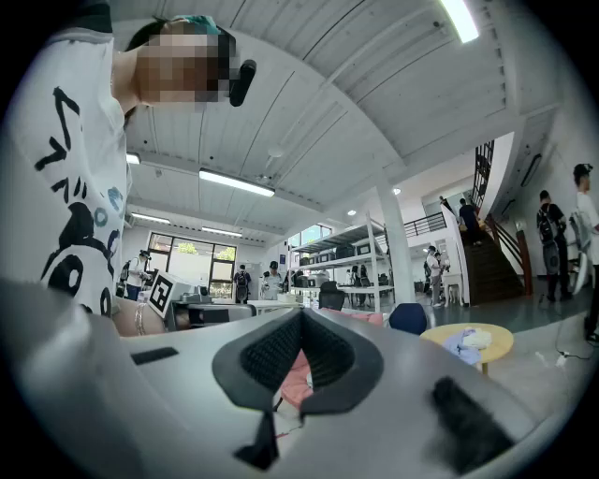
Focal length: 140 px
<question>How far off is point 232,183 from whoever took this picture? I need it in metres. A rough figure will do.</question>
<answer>1.90 metres, roughly.</answer>
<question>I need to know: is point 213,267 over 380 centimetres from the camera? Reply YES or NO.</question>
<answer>YES</answer>
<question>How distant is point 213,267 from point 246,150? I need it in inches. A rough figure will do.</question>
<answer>It's about 189 inches.</answer>
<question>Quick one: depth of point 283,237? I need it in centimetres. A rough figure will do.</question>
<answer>About 482 centimetres.</answer>
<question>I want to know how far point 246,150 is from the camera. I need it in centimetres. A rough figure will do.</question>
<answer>Roughly 176 centimetres.</answer>
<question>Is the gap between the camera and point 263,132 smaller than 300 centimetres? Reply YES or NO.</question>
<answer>YES</answer>
